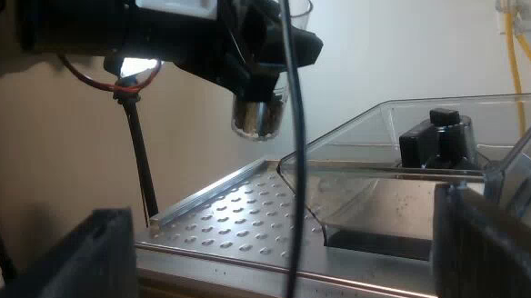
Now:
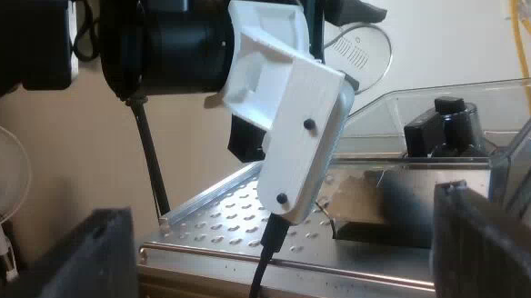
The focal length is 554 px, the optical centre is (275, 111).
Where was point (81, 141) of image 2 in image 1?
[71, 138]
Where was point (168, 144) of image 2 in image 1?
[159, 144]
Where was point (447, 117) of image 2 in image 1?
[442, 129]
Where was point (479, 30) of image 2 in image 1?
[474, 44]
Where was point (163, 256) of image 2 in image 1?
[152, 257]
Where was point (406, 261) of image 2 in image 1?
[397, 271]
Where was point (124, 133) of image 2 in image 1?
[114, 132]
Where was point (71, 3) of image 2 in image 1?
moved
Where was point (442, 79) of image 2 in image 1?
[435, 91]
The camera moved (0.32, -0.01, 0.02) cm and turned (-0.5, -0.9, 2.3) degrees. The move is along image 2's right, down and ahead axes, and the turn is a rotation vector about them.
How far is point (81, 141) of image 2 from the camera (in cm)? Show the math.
In image 1: (71, 138)
Lens distortion: small
Without the rotation = (71, 138) rotated by (0.5, 0.9, -2.3) degrees = (82, 141)
Shift in x = 82 - 81 = 1 px, too small to triangulate
Depth ≈ 198.0 cm
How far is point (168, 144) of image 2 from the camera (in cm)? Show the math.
In image 1: (159, 144)
Lens distortion: small
Without the rotation = (159, 144) rotated by (0.5, 0.9, -2.3) degrees = (169, 143)
Shift in x = 169 - 168 = 1 px, too small to triangulate
Depth ≈ 163.5 cm
